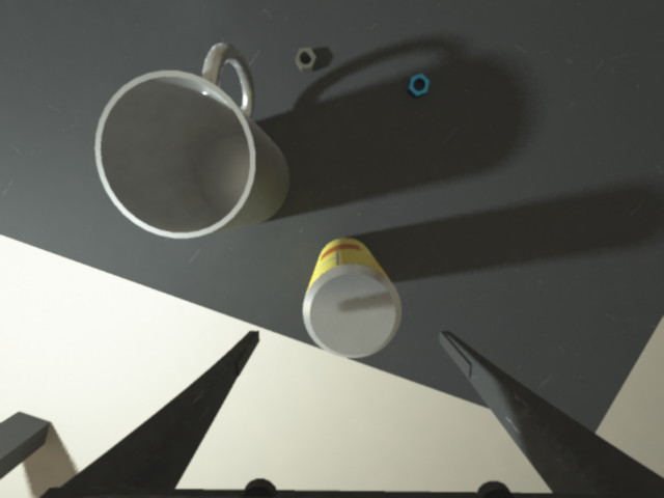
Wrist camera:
Between the can at pixel [351, 302] and the nut at pixel [422, 82], the object deeper in the scene is the nut.
From the viewpoint of this photo, the point at [306, 424] is 44.4 in away.
For the point at [281, 430] versus the mug at pixel [190, 153], closer to the camera is the mug at pixel [190, 153].
